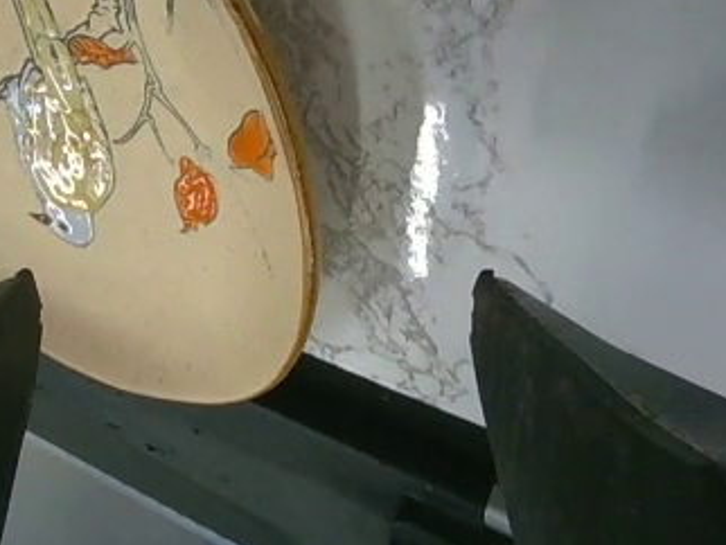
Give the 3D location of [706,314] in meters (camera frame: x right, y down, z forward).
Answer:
(0.069, 0.008, 0.188)

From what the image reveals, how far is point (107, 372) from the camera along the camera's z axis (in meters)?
0.28

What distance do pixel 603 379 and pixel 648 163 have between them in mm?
78

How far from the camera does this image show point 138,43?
0.629 ft

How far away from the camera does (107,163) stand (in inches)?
9.11

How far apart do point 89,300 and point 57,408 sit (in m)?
0.13

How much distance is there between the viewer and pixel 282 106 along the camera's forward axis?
16.0 centimetres

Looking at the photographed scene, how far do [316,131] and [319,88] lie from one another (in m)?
0.01

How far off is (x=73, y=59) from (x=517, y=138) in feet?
0.36

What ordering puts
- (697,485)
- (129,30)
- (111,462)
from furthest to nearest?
(111,462) > (129,30) > (697,485)

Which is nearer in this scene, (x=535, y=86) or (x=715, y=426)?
(x=715, y=426)

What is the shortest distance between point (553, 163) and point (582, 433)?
0.09 m

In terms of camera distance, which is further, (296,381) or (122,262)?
(296,381)

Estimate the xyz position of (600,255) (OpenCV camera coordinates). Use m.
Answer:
(0.049, -0.004, 0.190)

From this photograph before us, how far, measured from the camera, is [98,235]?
0.847 feet

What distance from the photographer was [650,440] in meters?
0.09

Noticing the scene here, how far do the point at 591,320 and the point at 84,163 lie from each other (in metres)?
0.14

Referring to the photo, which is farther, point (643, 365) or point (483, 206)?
point (483, 206)

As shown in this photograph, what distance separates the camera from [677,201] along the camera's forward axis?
17.2 cm

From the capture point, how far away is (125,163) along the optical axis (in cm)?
22.7

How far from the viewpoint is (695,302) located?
7.38 inches

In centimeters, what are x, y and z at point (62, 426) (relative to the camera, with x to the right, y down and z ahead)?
(-13.7, 7.0, 39.9)

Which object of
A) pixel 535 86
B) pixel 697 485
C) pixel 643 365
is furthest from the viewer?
pixel 535 86
